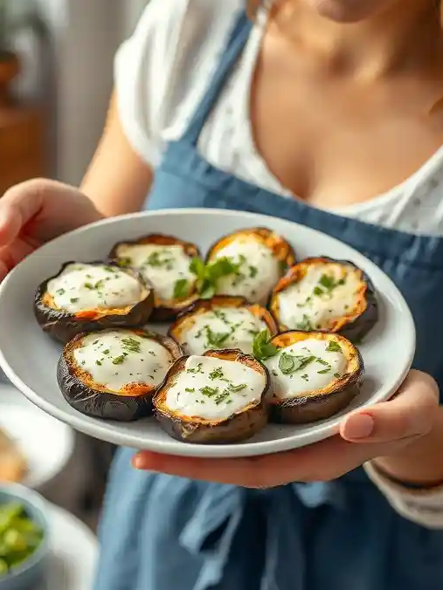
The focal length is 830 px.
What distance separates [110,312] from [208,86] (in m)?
0.37

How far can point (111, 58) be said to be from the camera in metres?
1.82

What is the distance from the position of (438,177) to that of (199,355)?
13.8 inches

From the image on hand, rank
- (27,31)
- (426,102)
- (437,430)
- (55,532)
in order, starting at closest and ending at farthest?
(437,430) < (426,102) < (55,532) < (27,31)

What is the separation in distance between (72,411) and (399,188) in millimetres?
443

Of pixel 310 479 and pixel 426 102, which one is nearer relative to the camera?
pixel 310 479

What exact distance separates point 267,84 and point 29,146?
837 millimetres

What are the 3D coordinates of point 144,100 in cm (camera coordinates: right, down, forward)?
(-10, -25, 106)

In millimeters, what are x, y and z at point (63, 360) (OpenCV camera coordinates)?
(-136, 56, 717)

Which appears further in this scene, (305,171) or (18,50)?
(18,50)

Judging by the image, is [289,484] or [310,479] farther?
[289,484]

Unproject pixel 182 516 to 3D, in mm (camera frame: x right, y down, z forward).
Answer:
(-47, 267, 1005)

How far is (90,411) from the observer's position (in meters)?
0.68

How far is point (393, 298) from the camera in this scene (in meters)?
0.80

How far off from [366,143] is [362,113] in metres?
0.05

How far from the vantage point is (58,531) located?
1.34 m

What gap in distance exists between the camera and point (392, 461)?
0.86m

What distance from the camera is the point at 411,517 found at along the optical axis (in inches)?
35.0

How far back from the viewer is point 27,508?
1.29 metres

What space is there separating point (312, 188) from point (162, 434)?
0.42 meters

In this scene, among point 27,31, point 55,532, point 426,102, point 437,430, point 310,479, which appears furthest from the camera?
point 27,31

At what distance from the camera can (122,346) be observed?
74 cm

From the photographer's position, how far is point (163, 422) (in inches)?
26.5
